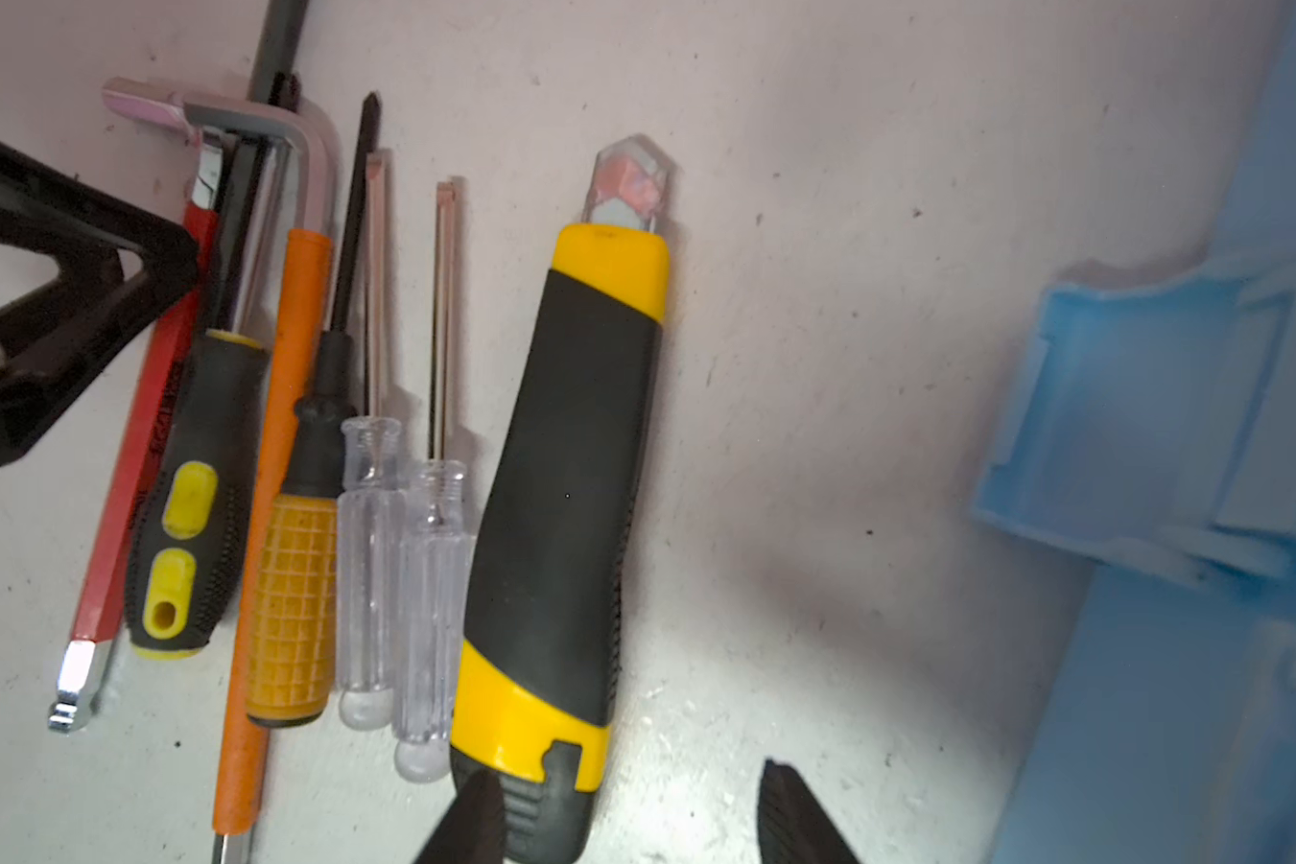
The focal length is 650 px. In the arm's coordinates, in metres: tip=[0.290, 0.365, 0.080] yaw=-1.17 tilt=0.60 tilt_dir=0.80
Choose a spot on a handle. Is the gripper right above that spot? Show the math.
Handle: pixel (538, 664)
Spot straight below the gripper: (684, 677)
Offset right in the image ≈ -0.030 m
Offset up in the image ≈ 0.005 m
Image right, in the arm's axes = (cos(yaw), sin(yaw)) = (cos(-1.17), sin(-1.17)) = (0.390, -0.921)
Image up, in the arm's axes = (-sin(yaw), cos(yaw)) = (0.921, 0.390)
Move = offset right * image right + offset up * image up = -0.030 * (0.390, -0.921) + 0.005 * (0.921, 0.390) = (-0.007, 0.030) m
New position = tip + move = (0.290, 0.365) + (-0.007, 0.030) = (0.283, 0.395) m
Distance to move = sqrt((-0.007)^2 + 0.030^2) = 0.031 m
Lined up (within 0.02 m)? 0.031 >= 0.02, so no
